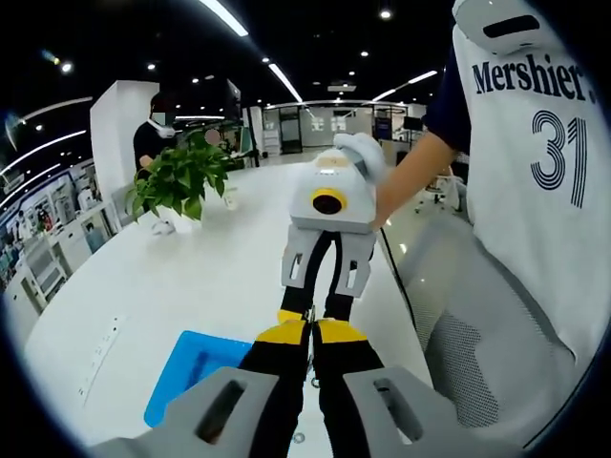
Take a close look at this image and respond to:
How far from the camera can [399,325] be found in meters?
0.27

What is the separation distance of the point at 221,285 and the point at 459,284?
0.45 metres

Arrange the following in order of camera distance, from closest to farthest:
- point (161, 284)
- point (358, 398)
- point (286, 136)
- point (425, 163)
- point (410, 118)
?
point (358, 398), point (425, 163), point (161, 284), point (410, 118), point (286, 136)

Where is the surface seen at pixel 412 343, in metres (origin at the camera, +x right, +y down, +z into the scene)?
(0.157, 0.172, 0.235)

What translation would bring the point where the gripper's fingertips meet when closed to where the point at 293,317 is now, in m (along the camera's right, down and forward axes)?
(-0.015, 0.014, 0.039)

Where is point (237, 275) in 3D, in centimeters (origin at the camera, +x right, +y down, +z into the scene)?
(-15.7, 10.2, 41.9)

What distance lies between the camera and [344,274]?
168 mm

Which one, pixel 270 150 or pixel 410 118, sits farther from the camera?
pixel 270 150

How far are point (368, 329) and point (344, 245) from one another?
180mm

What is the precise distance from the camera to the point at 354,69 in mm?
3383

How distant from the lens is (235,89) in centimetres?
139.7

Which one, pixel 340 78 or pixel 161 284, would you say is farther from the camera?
pixel 340 78

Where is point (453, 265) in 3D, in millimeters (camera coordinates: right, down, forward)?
(242, 61, 265)

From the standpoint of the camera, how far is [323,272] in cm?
41.2

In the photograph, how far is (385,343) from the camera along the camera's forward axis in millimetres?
248

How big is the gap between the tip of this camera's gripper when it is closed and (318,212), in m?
0.09

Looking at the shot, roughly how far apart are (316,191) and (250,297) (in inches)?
11.28

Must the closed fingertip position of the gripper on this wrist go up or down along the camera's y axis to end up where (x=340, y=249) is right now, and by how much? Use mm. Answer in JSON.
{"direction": "up", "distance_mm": 39}

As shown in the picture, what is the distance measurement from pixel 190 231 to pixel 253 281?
1.297ft

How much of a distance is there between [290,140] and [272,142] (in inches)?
22.95

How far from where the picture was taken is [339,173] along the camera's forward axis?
0.472 ft

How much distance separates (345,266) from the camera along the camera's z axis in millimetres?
172

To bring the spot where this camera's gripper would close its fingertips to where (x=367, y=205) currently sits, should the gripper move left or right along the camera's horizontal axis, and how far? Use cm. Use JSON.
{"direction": "right", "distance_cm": 4.4}

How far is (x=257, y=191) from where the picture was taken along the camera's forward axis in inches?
39.40

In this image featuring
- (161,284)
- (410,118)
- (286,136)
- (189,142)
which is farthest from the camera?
(286,136)

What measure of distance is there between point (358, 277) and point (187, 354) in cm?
26.3

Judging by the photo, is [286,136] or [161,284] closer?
[161,284]
